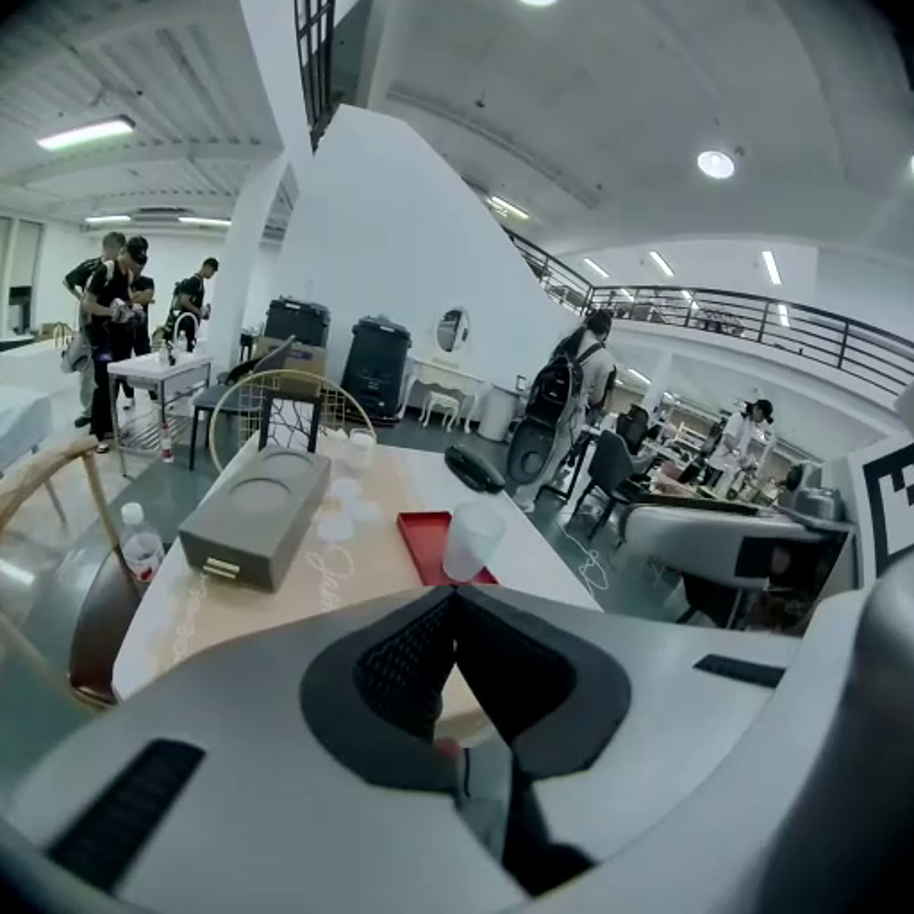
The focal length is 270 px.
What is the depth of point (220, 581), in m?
0.24
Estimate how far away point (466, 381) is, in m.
3.31
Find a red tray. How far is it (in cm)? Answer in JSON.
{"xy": [422, 529], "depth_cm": 44.9}
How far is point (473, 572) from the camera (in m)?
0.37
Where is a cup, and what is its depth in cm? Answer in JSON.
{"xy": [477, 525], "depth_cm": 36.9}
